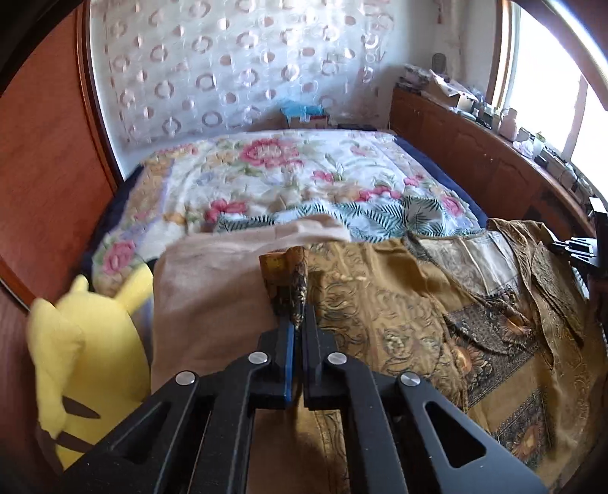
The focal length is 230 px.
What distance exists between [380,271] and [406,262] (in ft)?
0.113

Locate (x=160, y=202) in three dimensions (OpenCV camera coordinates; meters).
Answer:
(-0.435, -0.170, 0.641)

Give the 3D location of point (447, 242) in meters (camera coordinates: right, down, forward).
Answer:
(0.167, -0.016, 0.226)

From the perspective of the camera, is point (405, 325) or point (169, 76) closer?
point (405, 325)

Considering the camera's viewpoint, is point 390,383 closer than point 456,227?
Yes

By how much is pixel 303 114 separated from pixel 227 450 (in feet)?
5.764

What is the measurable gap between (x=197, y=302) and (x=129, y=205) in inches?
28.56

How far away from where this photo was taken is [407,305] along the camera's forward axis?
15.5 cm

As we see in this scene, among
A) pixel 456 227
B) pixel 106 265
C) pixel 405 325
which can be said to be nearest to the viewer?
pixel 405 325

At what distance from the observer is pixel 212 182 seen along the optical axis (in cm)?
77.1

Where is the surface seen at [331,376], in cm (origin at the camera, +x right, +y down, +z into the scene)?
(1.1, 4.0, 7.1)

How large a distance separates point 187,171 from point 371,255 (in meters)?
0.856

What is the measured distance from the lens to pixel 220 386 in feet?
0.212

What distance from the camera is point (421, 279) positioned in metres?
0.188

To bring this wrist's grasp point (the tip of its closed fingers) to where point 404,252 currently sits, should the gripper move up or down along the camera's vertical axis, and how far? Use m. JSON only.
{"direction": "up", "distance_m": 0.038}

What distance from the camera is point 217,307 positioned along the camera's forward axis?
0.430 ft

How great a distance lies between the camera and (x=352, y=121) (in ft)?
5.550

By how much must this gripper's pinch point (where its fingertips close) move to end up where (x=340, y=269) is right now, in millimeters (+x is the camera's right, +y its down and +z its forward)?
(26, -27, 14)

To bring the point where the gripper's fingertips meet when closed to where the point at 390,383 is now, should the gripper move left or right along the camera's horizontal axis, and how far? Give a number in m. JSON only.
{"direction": "right", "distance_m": 0.031}

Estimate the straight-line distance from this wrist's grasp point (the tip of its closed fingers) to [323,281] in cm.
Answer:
2.5

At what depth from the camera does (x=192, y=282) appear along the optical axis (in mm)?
148

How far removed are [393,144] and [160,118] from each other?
62.54 inches

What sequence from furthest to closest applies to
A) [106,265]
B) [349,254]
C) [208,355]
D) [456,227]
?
[456,227] > [106,265] > [349,254] > [208,355]

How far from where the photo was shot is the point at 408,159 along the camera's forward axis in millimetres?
975

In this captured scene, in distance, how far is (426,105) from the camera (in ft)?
4.237

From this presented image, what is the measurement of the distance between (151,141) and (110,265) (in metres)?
1.485

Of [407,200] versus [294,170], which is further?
[294,170]
